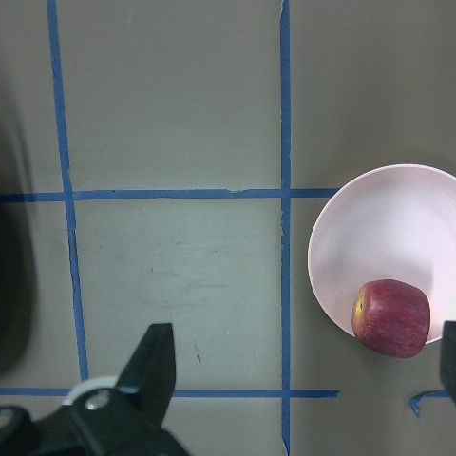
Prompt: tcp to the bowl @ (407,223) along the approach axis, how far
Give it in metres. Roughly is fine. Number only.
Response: 0.32

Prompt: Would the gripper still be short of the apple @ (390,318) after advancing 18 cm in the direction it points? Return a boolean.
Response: true

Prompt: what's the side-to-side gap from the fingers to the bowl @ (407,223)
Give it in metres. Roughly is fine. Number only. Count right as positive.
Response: 0.12

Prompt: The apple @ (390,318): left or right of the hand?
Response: right

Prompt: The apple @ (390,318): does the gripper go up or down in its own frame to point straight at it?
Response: down

